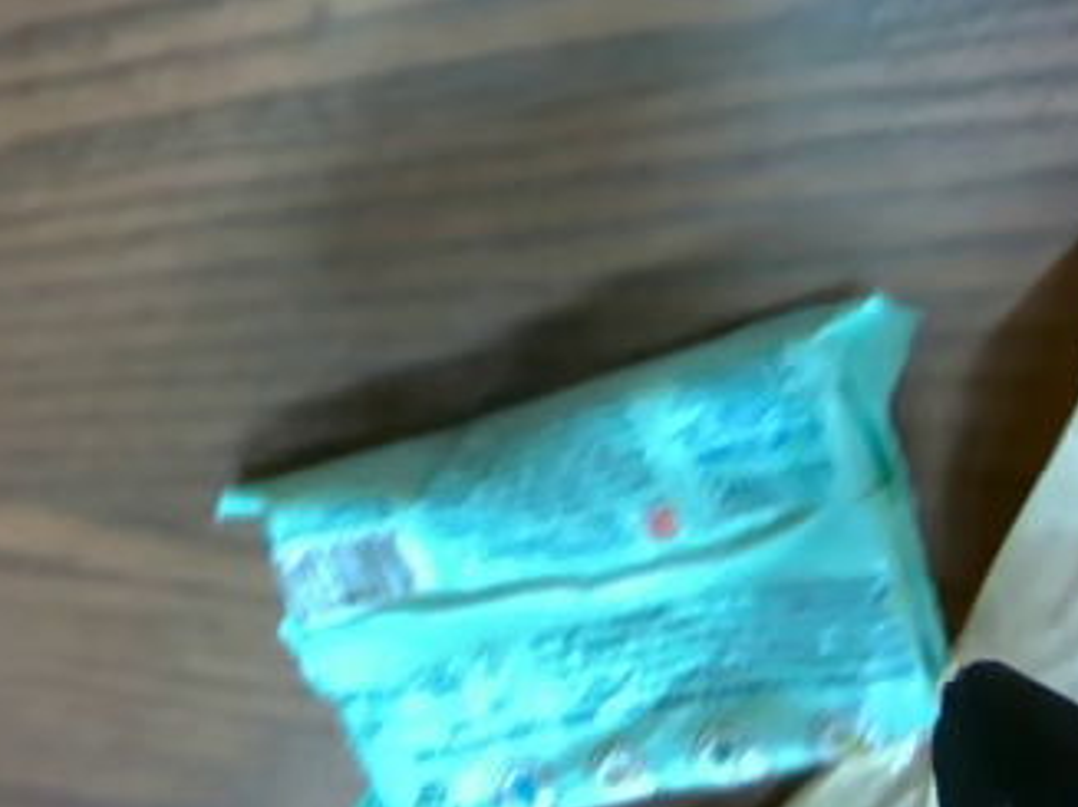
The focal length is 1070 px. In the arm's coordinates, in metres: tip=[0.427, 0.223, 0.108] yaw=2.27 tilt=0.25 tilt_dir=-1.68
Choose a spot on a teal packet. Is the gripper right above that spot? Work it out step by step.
Teal packet: pixel (601, 578)
Where the gripper would land: (529, 365)
Gap right in the image ≈ 0.015 m
Gap up in the image ≈ -0.030 m
Image right, in the arm's axes = (cos(yaw), sin(yaw)) = (cos(2.27), sin(2.27)) = (-0.644, 0.765)
Image up, in the arm's axes = (-sin(yaw), cos(yaw)) = (-0.765, -0.644)
Move = gap right × image right + gap up × image up = 0.015 × (-0.644, 0.765) + (-0.030) × (-0.765, -0.644) = (0.013, 0.031) m
Goal = tip + move = (0.427, 0.223) + (0.013, 0.031) = (0.440, 0.254) m
Length of the move = √(0.013² + 0.031²) = 0.034 m
Lined up (within 0.02 m)? 0.034 ≥ 0.02, so no
